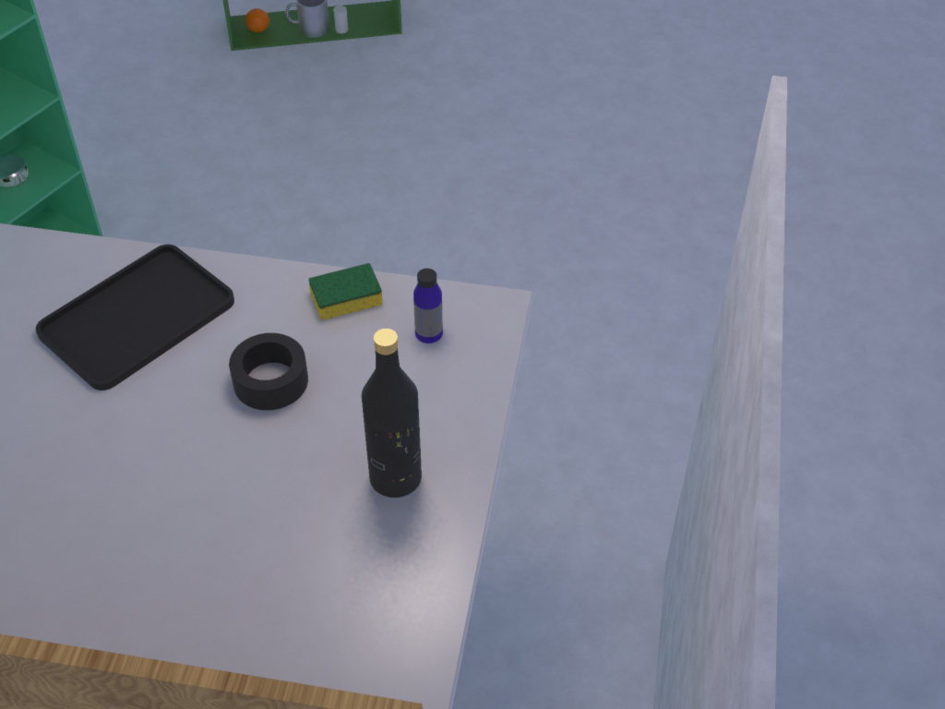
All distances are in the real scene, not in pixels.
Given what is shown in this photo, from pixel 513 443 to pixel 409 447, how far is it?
1.11m

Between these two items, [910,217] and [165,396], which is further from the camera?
[910,217]

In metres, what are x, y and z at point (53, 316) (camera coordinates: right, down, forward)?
(-0.670, -0.061, 2.036)

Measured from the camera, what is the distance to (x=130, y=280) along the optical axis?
2.10 metres

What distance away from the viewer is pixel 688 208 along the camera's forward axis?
3.35 meters

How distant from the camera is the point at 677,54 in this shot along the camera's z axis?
12.453 feet

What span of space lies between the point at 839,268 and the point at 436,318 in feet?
5.17

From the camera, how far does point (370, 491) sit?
1.83 meters

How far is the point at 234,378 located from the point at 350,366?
184 mm

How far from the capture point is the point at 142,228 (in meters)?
3.29

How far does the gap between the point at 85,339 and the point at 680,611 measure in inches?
41.36

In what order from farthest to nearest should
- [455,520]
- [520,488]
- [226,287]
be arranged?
1. [520,488]
2. [226,287]
3. [455,520]

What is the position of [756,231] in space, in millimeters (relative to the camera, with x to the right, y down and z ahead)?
(369, -160, 1657)

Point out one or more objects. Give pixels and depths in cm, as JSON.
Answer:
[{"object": "sponge", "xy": [345, 291], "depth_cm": 204.5}]

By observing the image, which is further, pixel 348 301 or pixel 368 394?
pixel 348 301

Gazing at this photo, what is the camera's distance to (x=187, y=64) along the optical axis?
375.8 centimetres

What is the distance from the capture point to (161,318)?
204.7cm

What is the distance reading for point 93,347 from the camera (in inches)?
79.00
